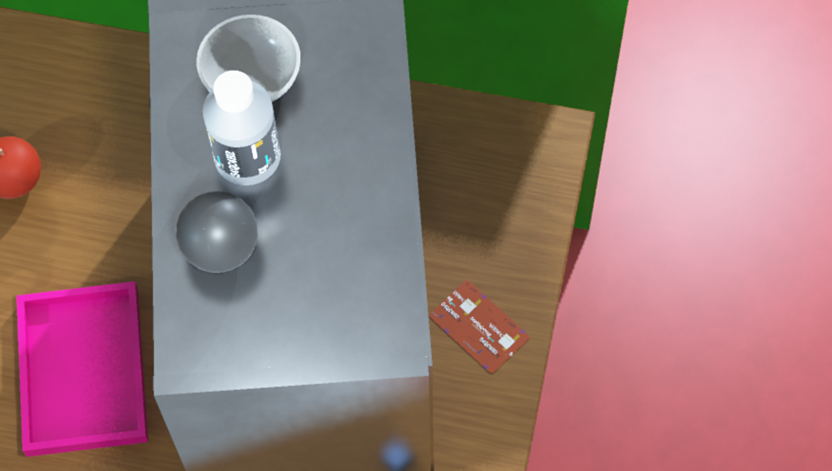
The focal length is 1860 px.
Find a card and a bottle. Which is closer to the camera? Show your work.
Card: pixel (479, 326), depth ≈ 180.1 cm
Bottle: pixel (241, 130), depth ≈ 147.3 cm
Compare the depths: 147.3 < 180.1
Closer: bottle
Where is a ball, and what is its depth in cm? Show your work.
Pixel: (217, 232)
Opposite edges: (176, 232), (257, 232)
Size in pixels = 257 − 176 = 81 px
Real size ≈ 6.4 cm
Distance = focal length × real size ÷ size in pixels = 1860 × 6.4 ÷ 81 = 147.0 cm
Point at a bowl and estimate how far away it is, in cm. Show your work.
Pixel: (250, 53)
Opposite edges: (199, 48), (299, 63)
Size in pixels = √((299 − 199)² + (63 − 48)²) = 101 px
Real size ≈ 8.6 cm
Distance = focal length × real size ÷ size in pixels = 1860 × 8.6 ÷ 101 = 158.4 cm
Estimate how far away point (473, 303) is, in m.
1.810
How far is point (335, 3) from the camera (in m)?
1.624
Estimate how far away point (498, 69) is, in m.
2.426
